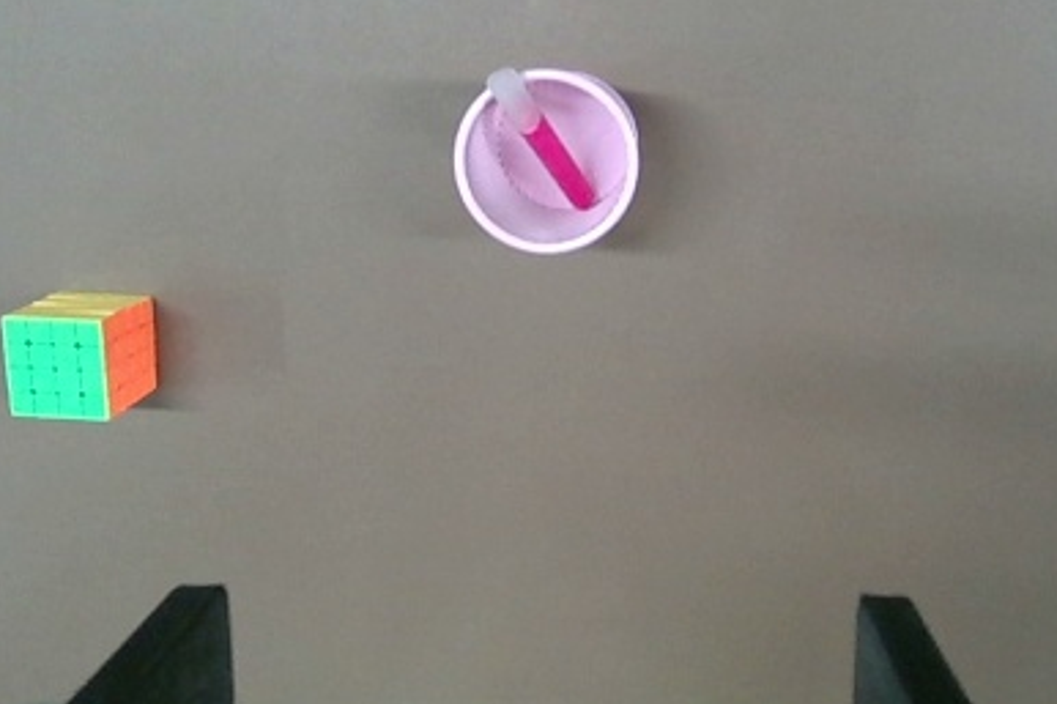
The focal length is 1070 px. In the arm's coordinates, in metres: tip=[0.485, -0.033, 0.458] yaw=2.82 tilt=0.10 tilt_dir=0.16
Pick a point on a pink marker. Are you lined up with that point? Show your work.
Pink marker: pixel (507, 83)
Where the gripper would land: (663, 257)
Gap right in the picture ≈ -0.067 m
Gap up in the picture ≈ 0.099 m
Picture right, in the arm's axes = (cos(yaw), sin(yaw)) = (cos(2.82), sin(2.82)) = (-0.949, 0.316)
Picture up, in the arm's axes = (-sin(yaw), cos(yaw)) = (-0.316, -0.949)
Move = gap right × picture right + gap up × picture up = -0.067 × (-0.949, 0.316) + 0.099 × (-0.316, -0.949) = (0.032, -0.115) m
New position = tip + move = (0.485, -0.033) + (0.032, -0.115) = (0.517, -0.148) m
Distance to move = √(0.032² + (-0.115)²) = 0.119 m
Lined up (within 0.02 m)? 0.119 ≥ 0.02, so no
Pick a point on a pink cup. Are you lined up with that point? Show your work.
Pink cup: pixel (513, 198)
Where the gripper would land: (663, 257)
Gap right in the picture ≈ -0.080 m
Gap up in the picture ≈ 0.039 m
Picture right, in the arm's axes = (cos(yaw), sin(yaw)) = (cos(2.82), sin(2.82)) = (-0.949, 0.316)
Picture up, in the arm's axes = (-sin(yaw), cos(yaw)) = (-0.316, -0.949)
Move = gap right × picture right + gap up × picture up = -0.080 × (-0.949, 0.316) + 0.039 × (-0.316, -0.949) = (0.064, -0.062) m
New position = tip + move = (0.485, -0.033) + (0.064, -0.062) = (0.549, -0.095) m
Distance to move = √(0.064² + (-0.062)²) = 0.089 m
Lined up (within 0.02 m)? 0.089 ≥ 0.02, so no
